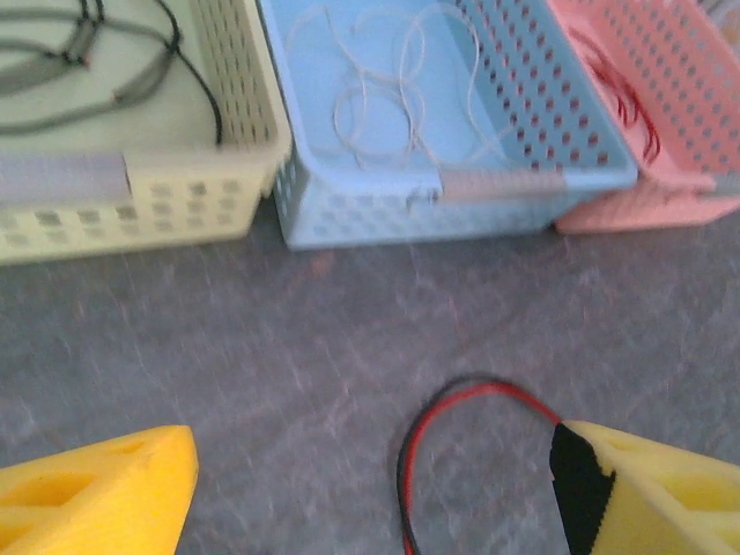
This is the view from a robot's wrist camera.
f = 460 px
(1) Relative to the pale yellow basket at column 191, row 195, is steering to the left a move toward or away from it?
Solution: toward
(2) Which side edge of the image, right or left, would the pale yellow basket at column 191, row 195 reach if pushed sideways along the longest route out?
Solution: right
